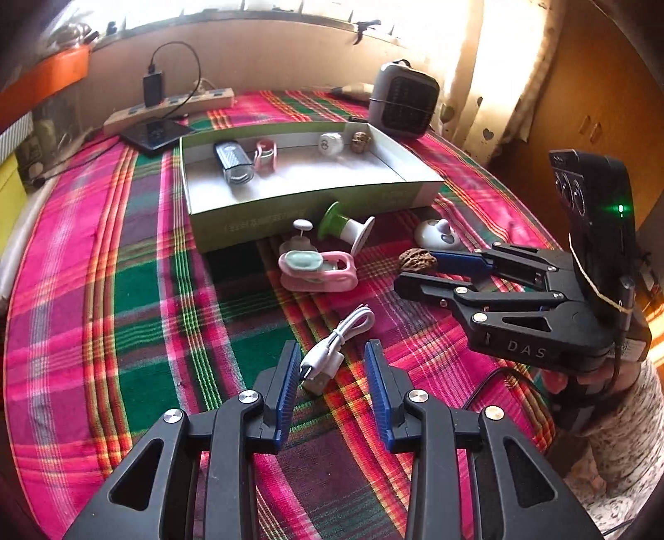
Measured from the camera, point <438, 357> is 6.1 in away.
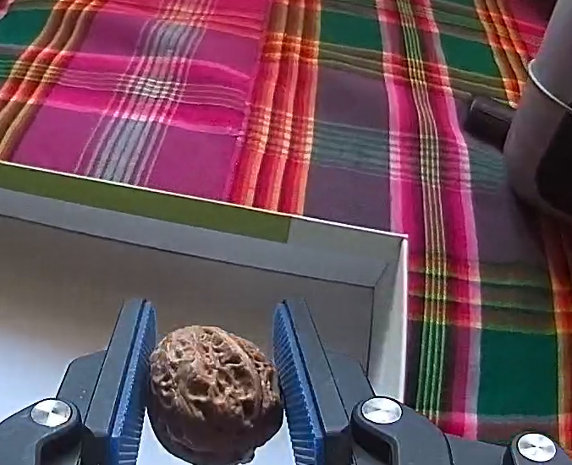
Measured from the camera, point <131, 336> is 4.0 in away.
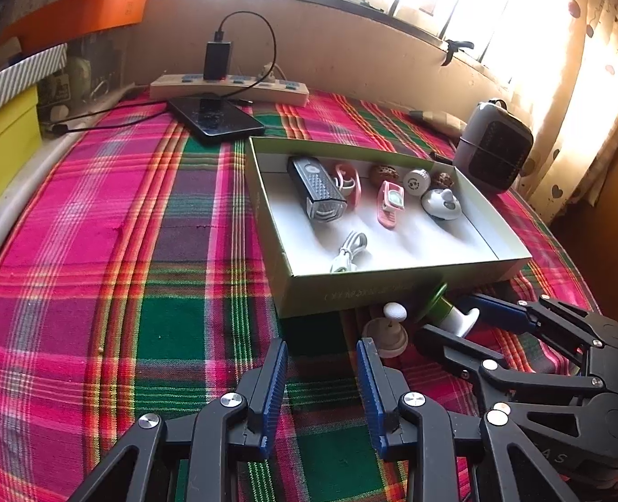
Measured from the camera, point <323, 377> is 5.1 in away.
